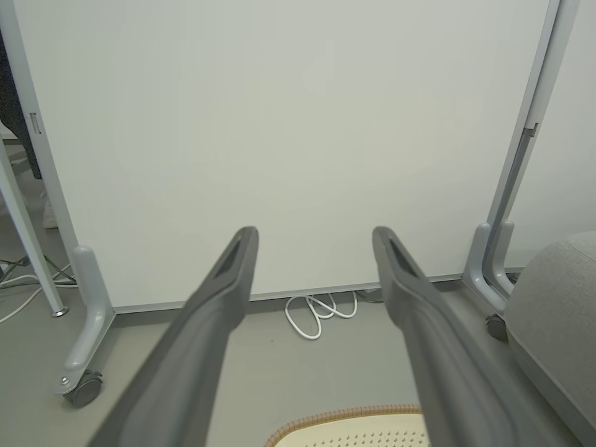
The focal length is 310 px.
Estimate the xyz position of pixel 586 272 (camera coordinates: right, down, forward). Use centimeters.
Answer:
(47.1, 8.2, 44.7)

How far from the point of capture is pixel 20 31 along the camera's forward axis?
47.3 cm

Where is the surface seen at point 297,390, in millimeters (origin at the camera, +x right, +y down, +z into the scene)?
(0, 341, 627)

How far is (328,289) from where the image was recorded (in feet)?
2.598

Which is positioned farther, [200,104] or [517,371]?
[517,371]

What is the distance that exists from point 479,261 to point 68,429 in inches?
38.77

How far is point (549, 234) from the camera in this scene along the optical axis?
819 mm

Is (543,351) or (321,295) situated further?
(321,295)

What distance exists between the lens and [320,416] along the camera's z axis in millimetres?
420

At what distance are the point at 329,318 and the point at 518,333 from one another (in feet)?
1.398

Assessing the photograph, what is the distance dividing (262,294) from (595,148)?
943mm

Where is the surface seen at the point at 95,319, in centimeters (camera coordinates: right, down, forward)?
(-44.1, 21.0, 69.4)

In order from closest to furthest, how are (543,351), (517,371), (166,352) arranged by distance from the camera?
(166,352)
(543,351)
(517,371)

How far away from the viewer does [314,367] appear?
67.5 cm

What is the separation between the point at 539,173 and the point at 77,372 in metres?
1.126

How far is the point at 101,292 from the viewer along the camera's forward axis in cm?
69.8

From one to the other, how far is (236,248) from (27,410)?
0.786 m

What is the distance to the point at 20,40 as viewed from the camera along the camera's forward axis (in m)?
0.479

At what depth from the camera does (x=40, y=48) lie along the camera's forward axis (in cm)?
48.8

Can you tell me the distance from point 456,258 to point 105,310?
0.875 m

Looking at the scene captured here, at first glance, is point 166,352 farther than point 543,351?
No

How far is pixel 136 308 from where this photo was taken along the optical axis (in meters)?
0.743

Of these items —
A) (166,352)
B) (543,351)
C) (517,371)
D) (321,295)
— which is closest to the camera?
(166,352)
